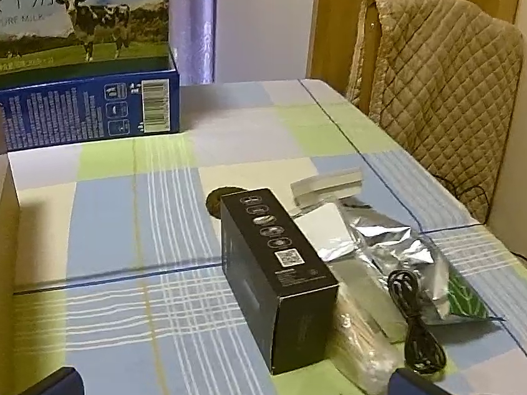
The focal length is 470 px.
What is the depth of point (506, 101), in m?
0.877
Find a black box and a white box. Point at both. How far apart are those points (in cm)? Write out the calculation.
Black box: at (278, 279), depth ≈ 29.8 cm
White box: at (325, 185), depth ≈ 44.7 cm
Difference in the image plane ≈ 10.3 cm
Depth difference = 44.7 - 29.8 = 14.9 cm
Straight-line distance = √(difference in the image plane² + depth difference²) = √(10.3² + 14.9²) = 18.1 cm
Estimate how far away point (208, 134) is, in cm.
62.2
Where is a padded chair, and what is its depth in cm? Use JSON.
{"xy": [443, 76], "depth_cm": 81.1}
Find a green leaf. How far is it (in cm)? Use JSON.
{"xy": [466, 298], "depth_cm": 35.8}
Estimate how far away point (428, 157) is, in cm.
90.8
